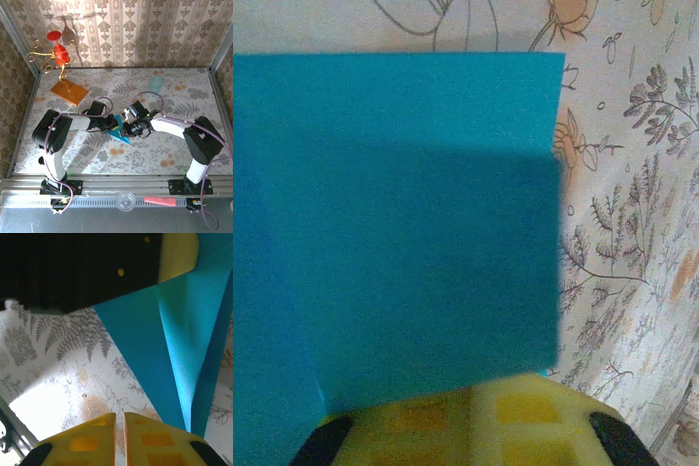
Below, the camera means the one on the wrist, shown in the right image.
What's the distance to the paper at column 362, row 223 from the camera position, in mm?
~61 mm

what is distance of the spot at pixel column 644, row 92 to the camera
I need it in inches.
~4.8 in

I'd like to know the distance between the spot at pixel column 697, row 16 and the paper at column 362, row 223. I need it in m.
~0.148 m

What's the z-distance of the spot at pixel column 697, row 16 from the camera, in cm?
~13.7 cm

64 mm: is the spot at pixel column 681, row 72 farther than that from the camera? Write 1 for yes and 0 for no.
1

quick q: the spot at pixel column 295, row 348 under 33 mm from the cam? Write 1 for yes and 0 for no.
0

